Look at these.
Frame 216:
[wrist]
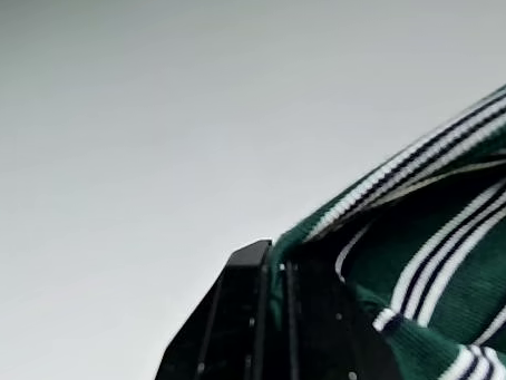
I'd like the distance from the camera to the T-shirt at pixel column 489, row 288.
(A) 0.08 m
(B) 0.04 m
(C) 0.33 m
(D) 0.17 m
A
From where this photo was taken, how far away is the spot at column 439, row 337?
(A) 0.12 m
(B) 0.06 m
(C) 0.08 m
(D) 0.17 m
C
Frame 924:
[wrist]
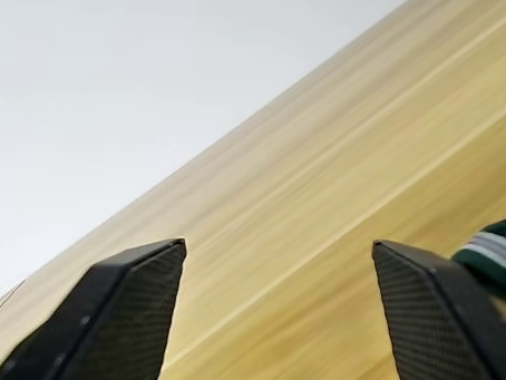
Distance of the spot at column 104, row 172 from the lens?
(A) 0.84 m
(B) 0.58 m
B
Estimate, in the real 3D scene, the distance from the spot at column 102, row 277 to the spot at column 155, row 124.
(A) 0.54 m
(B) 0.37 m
A
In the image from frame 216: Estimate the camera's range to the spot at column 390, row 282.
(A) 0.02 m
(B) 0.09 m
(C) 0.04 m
B
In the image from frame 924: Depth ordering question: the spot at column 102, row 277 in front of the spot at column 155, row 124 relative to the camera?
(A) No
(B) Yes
B
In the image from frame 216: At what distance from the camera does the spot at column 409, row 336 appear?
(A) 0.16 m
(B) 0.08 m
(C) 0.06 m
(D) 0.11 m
B
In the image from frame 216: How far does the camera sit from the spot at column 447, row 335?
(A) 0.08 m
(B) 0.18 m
A
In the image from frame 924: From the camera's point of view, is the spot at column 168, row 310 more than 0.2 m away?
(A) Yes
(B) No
B
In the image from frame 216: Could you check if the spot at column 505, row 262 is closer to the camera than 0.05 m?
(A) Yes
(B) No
B
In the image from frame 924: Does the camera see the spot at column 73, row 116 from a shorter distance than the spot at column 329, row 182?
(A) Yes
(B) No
B
